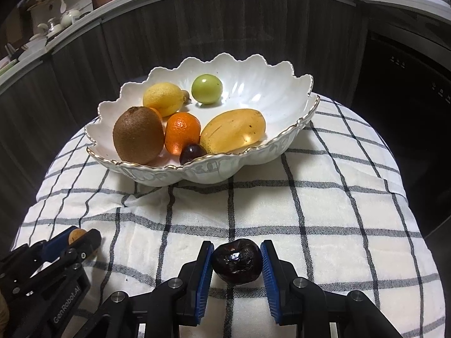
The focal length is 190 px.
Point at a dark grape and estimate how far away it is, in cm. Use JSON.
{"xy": [191, 153], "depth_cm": 17.8}
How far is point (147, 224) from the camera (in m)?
0.169
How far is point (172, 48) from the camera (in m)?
0.540
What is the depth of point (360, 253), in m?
0.140
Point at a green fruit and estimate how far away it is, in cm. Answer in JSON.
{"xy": [207, 88], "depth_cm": 25.2}
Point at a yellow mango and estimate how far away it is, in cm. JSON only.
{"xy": [232, 130], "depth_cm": 18.8}
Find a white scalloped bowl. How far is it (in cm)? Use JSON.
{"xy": [277, 82], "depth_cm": 24.6}
